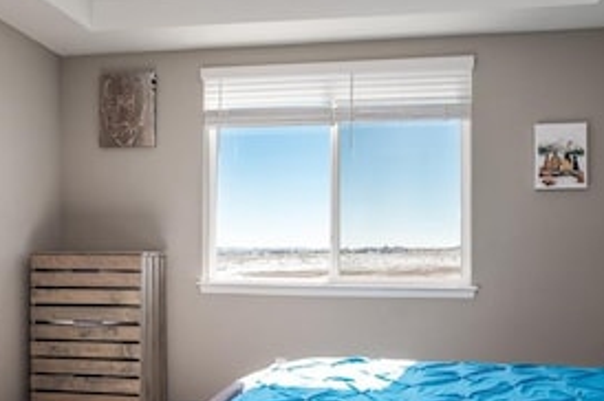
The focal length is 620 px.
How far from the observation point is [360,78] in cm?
426

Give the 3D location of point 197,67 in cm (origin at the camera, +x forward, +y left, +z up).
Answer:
(444, 74, 93)

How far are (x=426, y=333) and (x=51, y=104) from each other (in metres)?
3.10

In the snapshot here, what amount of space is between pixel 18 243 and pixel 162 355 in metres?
1.21

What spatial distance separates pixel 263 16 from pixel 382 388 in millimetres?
2441

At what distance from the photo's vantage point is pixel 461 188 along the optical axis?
4.14m

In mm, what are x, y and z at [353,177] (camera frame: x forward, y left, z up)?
(4279, -356, 147)

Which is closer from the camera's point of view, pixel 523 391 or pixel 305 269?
pixel 523 391

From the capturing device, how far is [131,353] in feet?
12.8

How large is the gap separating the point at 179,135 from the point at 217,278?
105 centimetres

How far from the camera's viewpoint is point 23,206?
4090 mm

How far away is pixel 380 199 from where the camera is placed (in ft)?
13.9

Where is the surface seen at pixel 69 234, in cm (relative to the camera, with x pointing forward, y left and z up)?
(452, 172, -26)

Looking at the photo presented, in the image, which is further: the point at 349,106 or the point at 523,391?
the point at 349,106

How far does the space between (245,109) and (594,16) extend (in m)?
2.29

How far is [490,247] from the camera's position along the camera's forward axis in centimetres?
404

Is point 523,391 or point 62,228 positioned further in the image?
point 62,228

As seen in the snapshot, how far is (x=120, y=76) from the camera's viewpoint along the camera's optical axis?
14.7 feet

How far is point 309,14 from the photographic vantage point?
3.81m

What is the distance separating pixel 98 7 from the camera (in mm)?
4042

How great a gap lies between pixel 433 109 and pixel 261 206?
1.35 m
